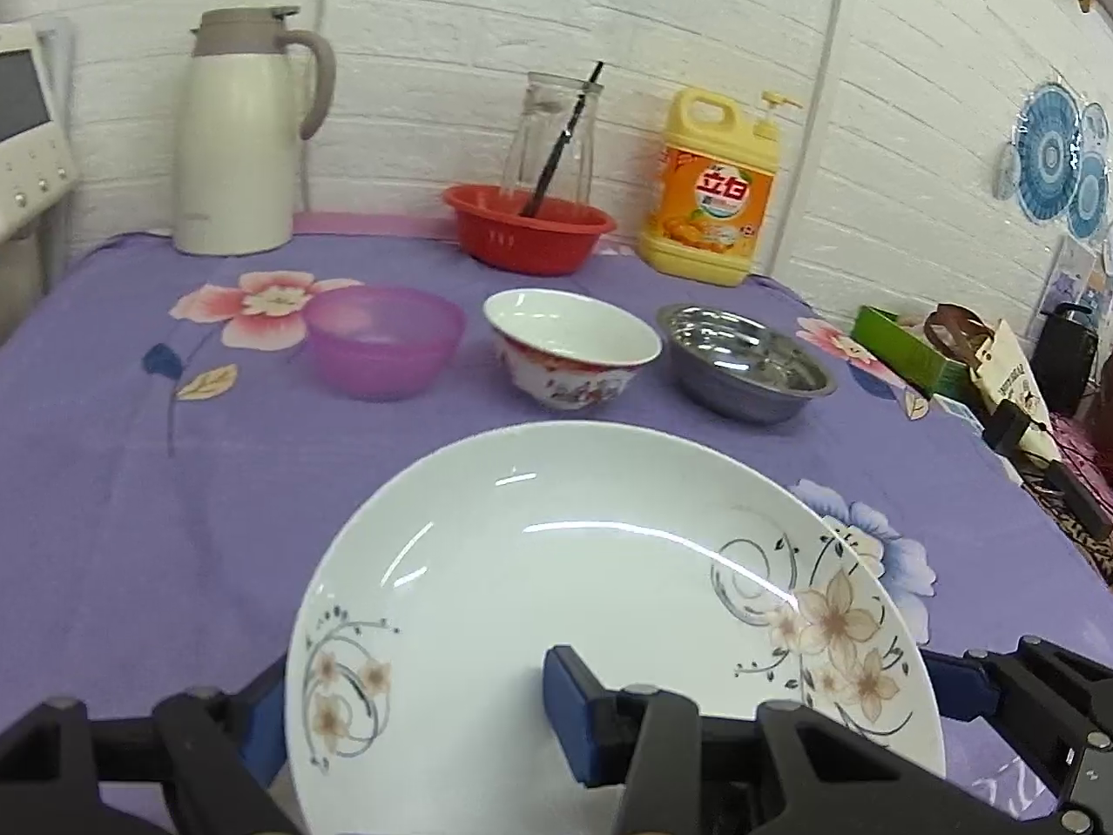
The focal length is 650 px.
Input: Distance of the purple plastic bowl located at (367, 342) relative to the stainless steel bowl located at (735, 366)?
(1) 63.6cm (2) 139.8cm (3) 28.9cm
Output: (3)
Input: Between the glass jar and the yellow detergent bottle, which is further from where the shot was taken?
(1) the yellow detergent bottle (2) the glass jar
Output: (1)
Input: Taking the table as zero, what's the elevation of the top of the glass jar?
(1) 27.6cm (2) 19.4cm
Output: (2)
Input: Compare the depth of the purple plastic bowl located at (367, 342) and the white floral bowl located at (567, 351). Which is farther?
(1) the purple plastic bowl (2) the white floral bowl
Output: (2)
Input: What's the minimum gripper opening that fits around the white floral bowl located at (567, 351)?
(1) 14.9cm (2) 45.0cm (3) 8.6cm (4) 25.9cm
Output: (3)
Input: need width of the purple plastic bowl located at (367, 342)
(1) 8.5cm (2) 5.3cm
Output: (1)
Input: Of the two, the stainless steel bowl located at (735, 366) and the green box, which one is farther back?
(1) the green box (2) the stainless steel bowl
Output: (1)
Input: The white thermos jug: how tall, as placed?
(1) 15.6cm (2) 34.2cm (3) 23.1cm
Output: (3)
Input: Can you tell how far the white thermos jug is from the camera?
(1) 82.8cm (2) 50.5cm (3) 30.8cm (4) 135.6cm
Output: (2)
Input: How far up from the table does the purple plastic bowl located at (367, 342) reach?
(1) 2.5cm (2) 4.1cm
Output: (2)
